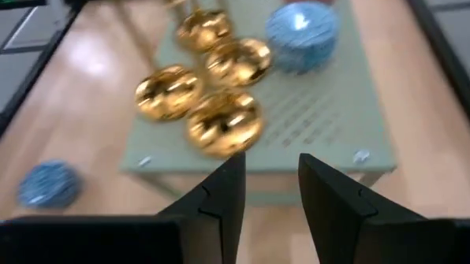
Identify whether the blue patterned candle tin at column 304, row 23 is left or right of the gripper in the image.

right

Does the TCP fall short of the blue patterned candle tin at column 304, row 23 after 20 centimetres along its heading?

no

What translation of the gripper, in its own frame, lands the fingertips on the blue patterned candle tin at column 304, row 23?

3.4 centimetres right, then 5.7 centimetres up, then 13.5 centimetres forward

